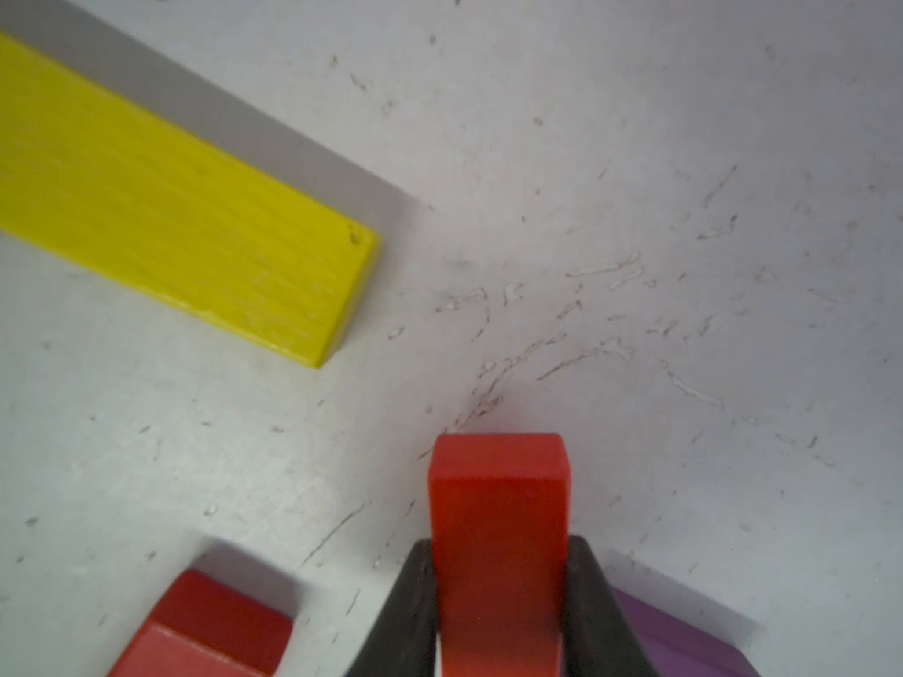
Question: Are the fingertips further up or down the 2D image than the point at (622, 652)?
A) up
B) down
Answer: A

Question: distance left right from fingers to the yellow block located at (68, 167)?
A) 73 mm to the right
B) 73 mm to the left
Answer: B

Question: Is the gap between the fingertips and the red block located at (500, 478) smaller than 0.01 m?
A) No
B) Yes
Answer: A

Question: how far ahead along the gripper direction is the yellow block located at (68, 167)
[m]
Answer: 0.008 m

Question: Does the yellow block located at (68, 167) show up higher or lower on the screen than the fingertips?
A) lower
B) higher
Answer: B

